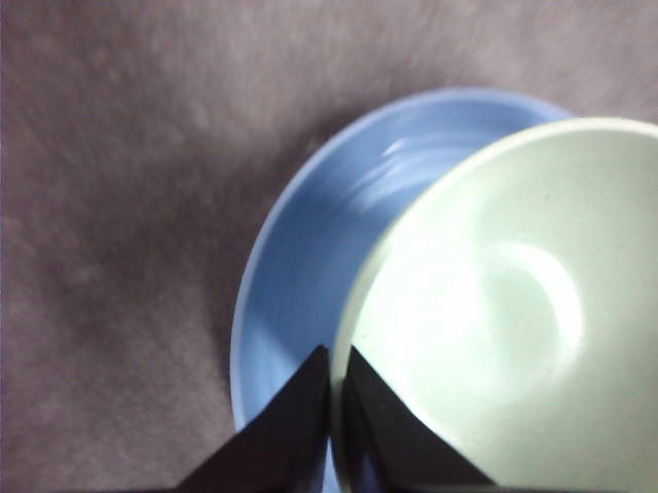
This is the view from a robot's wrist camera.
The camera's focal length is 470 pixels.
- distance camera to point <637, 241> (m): 0.150
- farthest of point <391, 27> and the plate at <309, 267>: point <391, 27>
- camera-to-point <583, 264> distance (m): 0.159
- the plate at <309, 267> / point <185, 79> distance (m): 0.083
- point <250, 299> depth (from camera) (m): 0.149
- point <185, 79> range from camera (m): 0.173
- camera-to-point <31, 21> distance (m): 0.161
